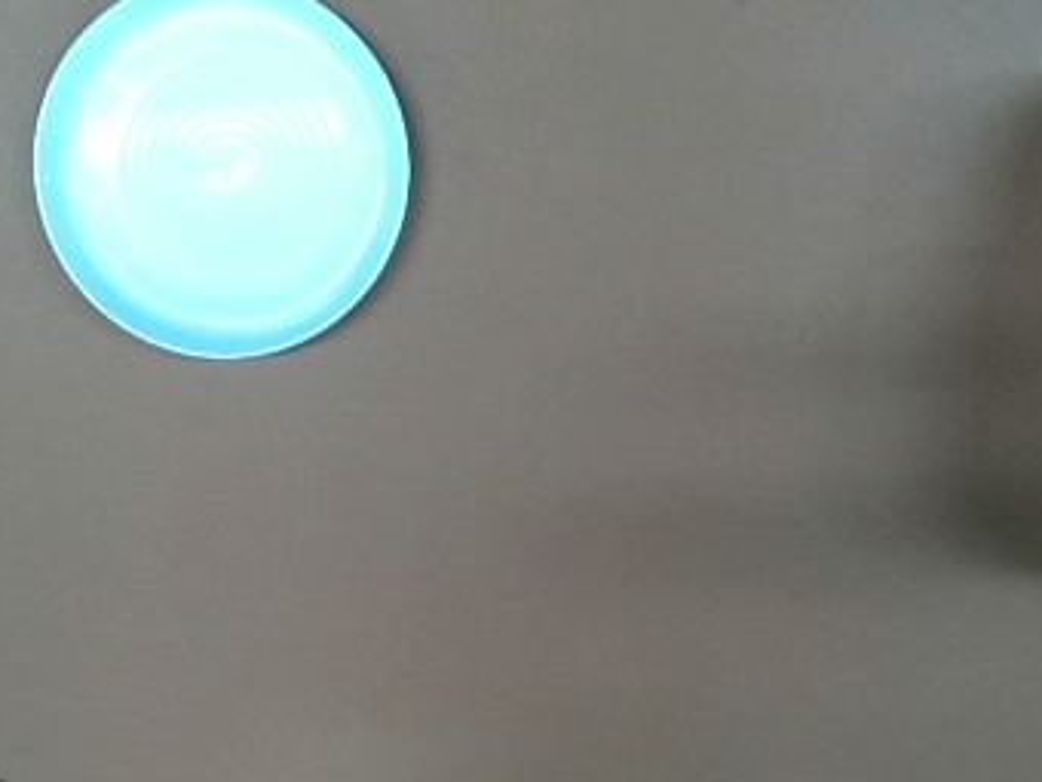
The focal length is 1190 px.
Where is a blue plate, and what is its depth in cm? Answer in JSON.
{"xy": [219, 167], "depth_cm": 59.1}
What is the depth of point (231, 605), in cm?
63.5
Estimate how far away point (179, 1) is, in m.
0.57
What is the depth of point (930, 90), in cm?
58.2
